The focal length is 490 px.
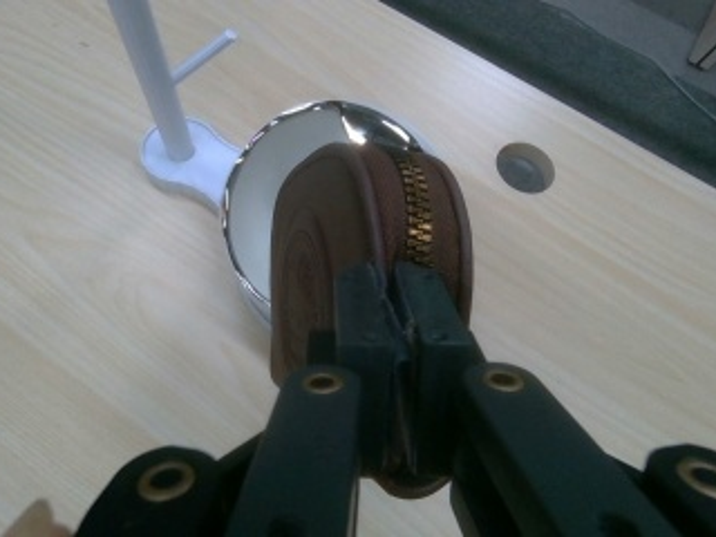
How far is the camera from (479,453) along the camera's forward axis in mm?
65

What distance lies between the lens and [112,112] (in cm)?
36.9

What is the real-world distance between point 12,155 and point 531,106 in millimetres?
421

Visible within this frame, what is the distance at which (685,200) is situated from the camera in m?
0.42

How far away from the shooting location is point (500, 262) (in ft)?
1.21

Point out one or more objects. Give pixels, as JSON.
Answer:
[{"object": "pouch", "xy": [368, 240]}]

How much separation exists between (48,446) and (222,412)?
102 millimetres

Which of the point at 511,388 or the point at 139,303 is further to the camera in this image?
the point at 139,303

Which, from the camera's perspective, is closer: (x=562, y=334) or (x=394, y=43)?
(x=562, y=334)

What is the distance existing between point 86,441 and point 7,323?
0.310 feet

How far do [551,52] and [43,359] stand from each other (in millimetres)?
1517

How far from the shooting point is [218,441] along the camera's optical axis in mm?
292

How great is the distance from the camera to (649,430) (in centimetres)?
33.7

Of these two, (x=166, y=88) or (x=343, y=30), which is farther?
(x=343, y=30)

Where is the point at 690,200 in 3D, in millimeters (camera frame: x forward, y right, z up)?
(421, 280, 58)

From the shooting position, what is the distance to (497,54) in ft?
4.55

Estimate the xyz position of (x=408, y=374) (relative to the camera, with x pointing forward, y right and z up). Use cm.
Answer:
(8.2, 0.8, -1.8)

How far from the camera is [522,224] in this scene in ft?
1.27
